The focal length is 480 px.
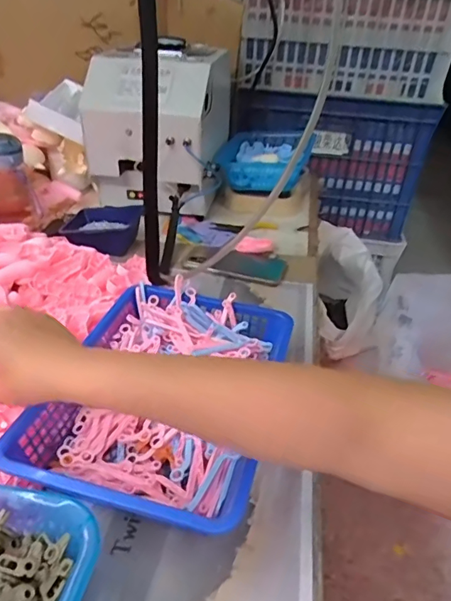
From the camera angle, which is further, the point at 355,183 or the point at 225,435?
the point at 355,183

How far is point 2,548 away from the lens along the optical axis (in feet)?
1.157

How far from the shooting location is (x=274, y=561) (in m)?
0.391

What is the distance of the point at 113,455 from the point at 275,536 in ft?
0.565

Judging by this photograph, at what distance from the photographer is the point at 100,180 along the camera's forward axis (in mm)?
883

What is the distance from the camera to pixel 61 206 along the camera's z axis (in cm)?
94.0

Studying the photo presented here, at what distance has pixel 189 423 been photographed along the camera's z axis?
13.56 inches

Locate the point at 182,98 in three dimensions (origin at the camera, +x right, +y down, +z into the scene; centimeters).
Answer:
(-7.2, -33.9, 80.1)

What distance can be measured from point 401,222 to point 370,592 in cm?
97.3

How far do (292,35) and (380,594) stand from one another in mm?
1279

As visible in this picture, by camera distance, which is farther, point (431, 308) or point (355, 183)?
point (355, 183)

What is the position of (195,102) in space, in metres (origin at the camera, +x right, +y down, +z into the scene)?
(-0.051, -0.332, 0.797)

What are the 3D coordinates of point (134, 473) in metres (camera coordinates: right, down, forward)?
(-0.084, 0.159, 0.438)

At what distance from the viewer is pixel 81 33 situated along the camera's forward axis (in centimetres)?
99.0

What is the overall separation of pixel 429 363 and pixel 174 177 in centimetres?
94.6

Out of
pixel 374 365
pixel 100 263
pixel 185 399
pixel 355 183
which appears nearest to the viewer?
pixel 185 399

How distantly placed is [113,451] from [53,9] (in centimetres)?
91.4

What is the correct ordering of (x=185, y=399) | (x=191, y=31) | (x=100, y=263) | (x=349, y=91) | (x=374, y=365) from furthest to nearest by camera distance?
(x=349, y=91)
(x=374, y=365)
(x=191, y=31)
(x=100, y=263)
(x=185, y=399)

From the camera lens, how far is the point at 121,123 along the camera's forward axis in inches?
30.60

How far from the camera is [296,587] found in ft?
1.228

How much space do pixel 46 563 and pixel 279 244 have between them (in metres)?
0.628

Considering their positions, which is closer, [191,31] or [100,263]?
[100,263]

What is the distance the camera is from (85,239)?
767mm
